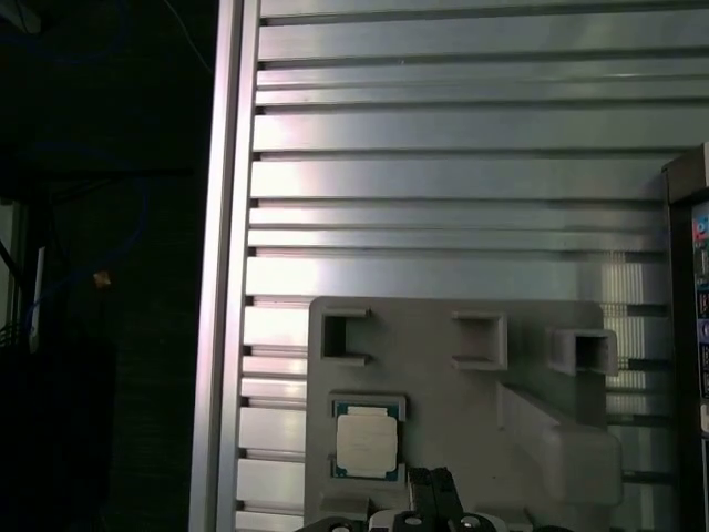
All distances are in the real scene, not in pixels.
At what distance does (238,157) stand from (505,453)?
310mm

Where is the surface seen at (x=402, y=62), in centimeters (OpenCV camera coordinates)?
(3.8, -16.9, 35.3)

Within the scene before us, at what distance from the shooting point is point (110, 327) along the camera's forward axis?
123.1cm

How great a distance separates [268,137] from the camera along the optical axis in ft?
1.190

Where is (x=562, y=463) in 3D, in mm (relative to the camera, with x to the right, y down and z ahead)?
(87, 80, 182)

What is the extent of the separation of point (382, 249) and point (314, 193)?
7.2 centimetres

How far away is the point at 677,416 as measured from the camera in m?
0.300

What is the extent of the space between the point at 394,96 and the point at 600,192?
0.575ft

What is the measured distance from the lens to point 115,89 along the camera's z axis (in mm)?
1312

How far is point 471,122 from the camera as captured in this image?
0.343 metres

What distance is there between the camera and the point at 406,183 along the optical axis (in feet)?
1.133

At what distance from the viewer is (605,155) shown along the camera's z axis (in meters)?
0.333

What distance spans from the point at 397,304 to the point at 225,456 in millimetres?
181

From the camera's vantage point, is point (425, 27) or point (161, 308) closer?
point (425, 27)

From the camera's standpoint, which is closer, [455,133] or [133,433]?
[455,133]

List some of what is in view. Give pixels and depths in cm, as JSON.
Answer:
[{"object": "cpu", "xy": [368, 439], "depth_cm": 31.2}]

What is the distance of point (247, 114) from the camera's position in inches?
14.38
